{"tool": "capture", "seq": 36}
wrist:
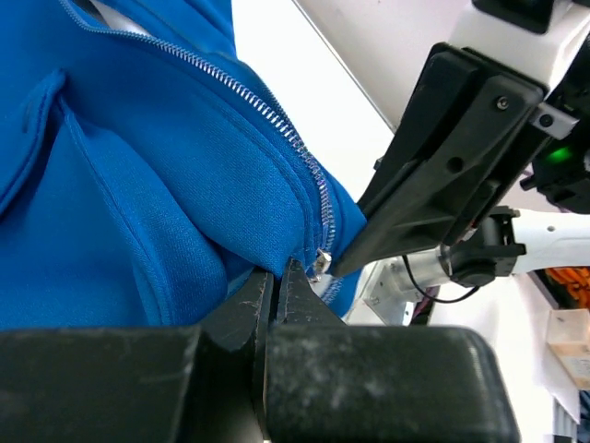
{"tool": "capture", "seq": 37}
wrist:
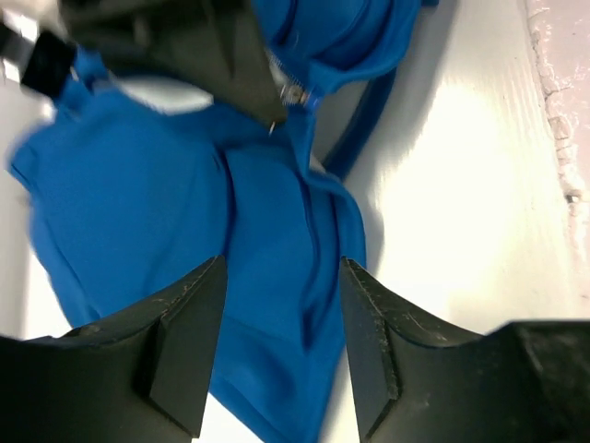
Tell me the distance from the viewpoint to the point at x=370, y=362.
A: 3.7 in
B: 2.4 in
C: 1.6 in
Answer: A: 3.7 in
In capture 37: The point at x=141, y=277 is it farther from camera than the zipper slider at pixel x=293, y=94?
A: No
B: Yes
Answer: B: Yes
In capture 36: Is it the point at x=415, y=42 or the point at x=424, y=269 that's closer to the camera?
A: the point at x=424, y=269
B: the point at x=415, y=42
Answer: A: the point at x=424, y=269
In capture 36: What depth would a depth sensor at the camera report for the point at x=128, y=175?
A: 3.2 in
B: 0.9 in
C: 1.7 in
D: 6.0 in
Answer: D: 6.0 in
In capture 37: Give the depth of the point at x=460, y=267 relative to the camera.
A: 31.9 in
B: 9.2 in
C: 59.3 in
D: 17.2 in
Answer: B: 9.2 in
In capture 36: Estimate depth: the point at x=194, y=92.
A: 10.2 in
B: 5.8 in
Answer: B: 5.8 in
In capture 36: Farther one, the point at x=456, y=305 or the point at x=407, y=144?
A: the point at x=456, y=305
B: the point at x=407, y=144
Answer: A: the point at x=456, y=305
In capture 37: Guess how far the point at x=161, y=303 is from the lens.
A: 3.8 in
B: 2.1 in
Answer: A: 3.8 in
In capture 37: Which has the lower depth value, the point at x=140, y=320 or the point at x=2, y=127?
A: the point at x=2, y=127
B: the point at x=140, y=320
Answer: B: the point at x=140, y=320
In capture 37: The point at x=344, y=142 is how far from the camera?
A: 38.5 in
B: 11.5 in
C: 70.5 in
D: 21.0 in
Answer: B: 11.5 in
